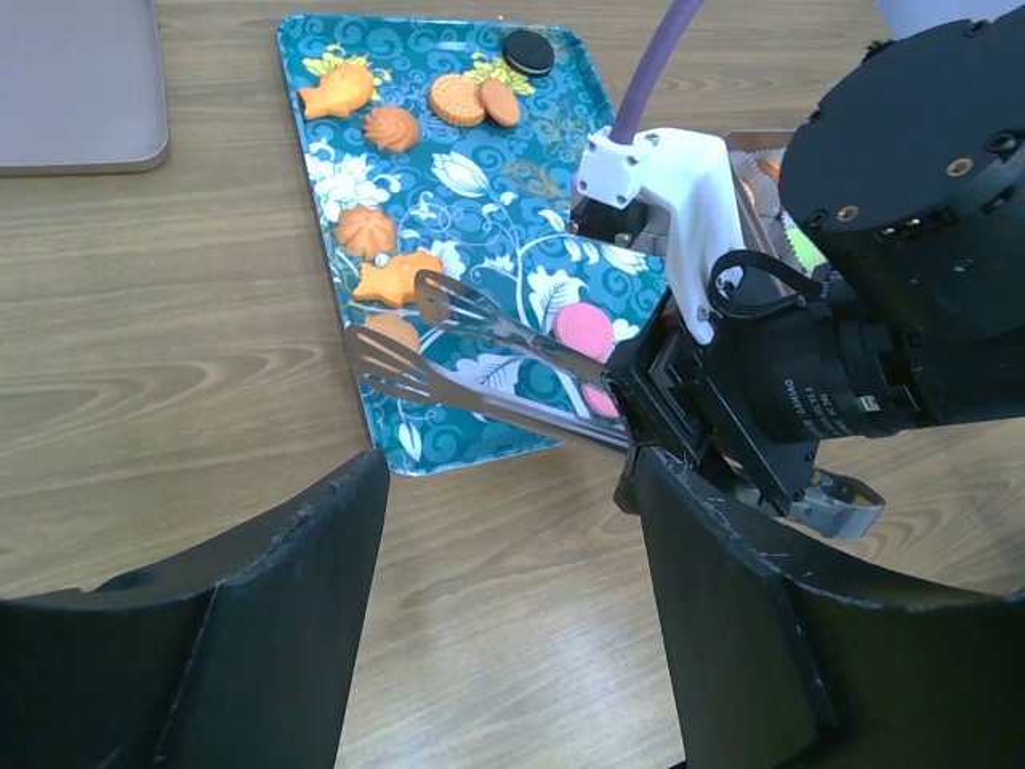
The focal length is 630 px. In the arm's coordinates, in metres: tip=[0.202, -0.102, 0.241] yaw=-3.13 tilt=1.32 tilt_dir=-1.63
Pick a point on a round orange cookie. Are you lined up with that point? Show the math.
Round orange cookie: at (454, 100)
Going straight down, the gripper lands at: (401, 583)
Error right in the picture ≈ 0.011 m
Error up in the picture ≈ 0.359 m
Picture right, in the arm's axes = (cos(yaw), sin(yaw)) = (cos(-3.13), sin(-3.13)) = (-1.000, -0.012)
Picture up, in the arm's axes = (-sin(yaw), cos(yaw)) = (0.012, -1.000)
Move = error right × picture right + error up × picture up = 0.011 × (-1.000, -0.012) + 0.359 × (0.012, -1.000) = (-0.007, -0.359) m
New position = tip + move = (0.202, -0.102) + (-0.007, -0.359) = (0.195, -0.461) m
Length of the move = √((-0.007)² + (-0.359)²) = 0.359 m
Lined up (within 0.02 m)? 0.359 ≥ 0.02, so no
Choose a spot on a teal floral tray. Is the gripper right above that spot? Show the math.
Teal floral tray: at (478, 196)
Going straight down, the gripper lands at: (401, 583)
Error right in the picture ≈ 0.035 m
Error up in the picture ≈ 0.280 m
Picture right, in the arm's axes = (cos(yaw), sin(yaw)) = (cos(-3.13), sin(-3.13)) = (-1.000, -0.012)
Picture up, in the arm's axes = (-sin(yaw), cos(yaw)) = (0.012, -1.000)
Move = error right × picture right + error up × picture up = 0.035 × (-1.000, -0.012) + 0.280 × (0.012, -1.000) = (-0.032, -0.280) m
New position = tip + move = (0.202, -0.102) + (-0.032, -0.280) = (0.170, -0.382) m
Length of the move = √((-0.032)² + (-0.280)²) = 0.282 m
Lined up (within 0.02 m)? 0.282 ≥ 0.02, so no
